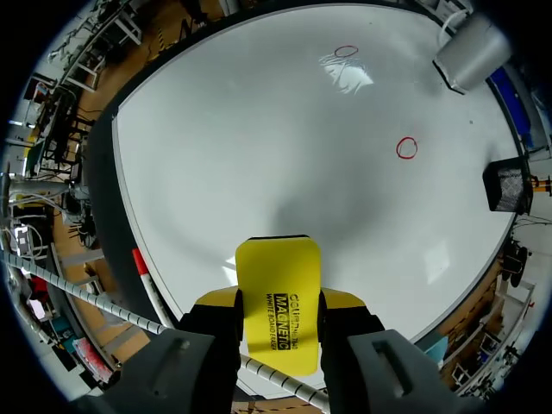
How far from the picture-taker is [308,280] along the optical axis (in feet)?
0.299

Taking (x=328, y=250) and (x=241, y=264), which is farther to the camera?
(x=328, y=250)

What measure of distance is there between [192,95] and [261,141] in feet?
0.412

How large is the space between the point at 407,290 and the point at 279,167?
0.688ft

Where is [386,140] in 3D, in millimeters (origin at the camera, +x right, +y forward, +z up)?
(119, 167, 79)

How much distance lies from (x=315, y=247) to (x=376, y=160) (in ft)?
0.438

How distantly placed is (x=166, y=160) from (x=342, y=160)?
204 mm

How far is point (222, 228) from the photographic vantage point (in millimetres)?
181

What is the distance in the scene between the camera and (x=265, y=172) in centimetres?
17.7

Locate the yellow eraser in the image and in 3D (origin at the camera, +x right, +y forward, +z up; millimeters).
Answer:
(277,298), at (-2, 90, -47)

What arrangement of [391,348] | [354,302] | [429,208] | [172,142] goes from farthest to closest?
[172,142]
[429,208]
[354,302]
[391,348]

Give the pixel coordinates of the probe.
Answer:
[471, 52]

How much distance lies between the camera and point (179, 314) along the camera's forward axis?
0.189 m

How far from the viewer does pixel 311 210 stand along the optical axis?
175 millimetres

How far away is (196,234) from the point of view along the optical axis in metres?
0.184

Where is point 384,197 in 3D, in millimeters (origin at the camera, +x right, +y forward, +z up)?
(109, 169, 14)

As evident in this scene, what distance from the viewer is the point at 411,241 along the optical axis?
167 mm

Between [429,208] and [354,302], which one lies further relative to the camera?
[429,208]

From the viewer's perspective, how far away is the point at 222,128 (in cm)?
18.0
